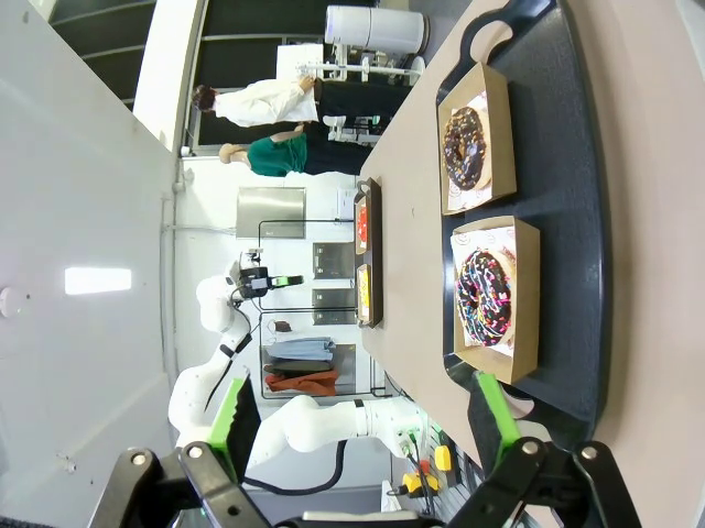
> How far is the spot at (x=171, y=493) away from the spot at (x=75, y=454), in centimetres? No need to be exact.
273 cm
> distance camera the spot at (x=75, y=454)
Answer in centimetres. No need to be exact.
189 cm
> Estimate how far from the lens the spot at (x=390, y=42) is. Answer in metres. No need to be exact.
2.77 m
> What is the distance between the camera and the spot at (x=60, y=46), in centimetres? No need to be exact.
164 cm
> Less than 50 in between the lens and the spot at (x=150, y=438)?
nope
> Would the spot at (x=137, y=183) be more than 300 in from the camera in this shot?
nope
